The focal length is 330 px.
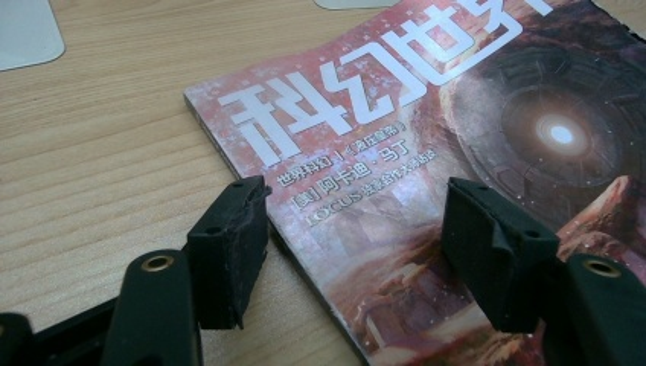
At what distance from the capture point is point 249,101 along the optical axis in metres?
0.135

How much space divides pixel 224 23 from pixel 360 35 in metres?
0.074

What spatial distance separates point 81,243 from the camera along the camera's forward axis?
0.100 metres

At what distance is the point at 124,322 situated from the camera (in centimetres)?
5.1

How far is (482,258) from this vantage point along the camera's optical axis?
74 mm

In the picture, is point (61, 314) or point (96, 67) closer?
point (61, 314)

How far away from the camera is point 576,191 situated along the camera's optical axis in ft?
0.361

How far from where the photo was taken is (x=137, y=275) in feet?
0.199

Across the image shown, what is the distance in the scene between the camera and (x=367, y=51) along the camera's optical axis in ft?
0.520

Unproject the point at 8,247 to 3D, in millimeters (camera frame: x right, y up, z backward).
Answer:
(-92, -19, -96)

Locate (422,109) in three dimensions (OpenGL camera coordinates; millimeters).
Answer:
(42, 32, -141)

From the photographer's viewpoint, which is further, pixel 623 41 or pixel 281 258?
pixel 623 41

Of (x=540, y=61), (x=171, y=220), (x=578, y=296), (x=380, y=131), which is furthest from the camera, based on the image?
(x=540, y=61)

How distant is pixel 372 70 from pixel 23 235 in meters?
0.142

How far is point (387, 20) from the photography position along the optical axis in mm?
169

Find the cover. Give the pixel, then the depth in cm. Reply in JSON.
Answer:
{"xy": [396, 153], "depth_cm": 11.5}

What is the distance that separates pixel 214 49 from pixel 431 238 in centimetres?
13.7

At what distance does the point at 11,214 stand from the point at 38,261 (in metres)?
0.021
